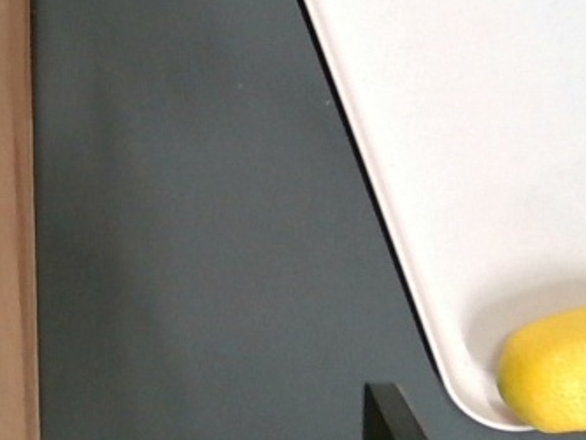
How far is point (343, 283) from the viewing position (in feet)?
1.235

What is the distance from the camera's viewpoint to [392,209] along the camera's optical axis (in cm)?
36.3

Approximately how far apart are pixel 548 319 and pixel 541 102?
0.106 metres

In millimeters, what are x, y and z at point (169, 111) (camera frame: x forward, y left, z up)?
(365, 68, 60)

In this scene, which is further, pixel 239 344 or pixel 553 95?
pixel 239 344

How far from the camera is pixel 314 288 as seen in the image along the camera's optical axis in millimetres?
378

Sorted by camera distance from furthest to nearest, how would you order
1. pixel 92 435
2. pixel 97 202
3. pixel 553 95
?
pixel 92 435
pixel 97 202
pixel 553 95

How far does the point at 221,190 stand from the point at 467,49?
14.6 cm

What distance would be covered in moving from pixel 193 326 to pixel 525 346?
17.2 centimetres

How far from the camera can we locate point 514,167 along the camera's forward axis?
35.5 cm

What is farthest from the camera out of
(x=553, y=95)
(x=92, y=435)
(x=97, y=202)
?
(x=92, y=435)

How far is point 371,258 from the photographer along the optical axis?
37.3cm

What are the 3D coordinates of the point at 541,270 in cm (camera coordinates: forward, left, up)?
(36.4, -12.4, -2.5)

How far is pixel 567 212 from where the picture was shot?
35.8 cm

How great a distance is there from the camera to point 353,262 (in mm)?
374

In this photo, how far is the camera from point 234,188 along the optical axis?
0.371 metres

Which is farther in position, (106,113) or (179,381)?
(179,381)

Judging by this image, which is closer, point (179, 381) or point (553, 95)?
point (553, 95)

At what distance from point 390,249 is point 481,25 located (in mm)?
122

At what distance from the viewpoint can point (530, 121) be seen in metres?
0.350

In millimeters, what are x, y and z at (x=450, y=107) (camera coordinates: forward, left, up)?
(351, -78, 57)

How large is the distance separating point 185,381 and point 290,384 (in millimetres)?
61

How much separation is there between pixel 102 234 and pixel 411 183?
174 millimetres
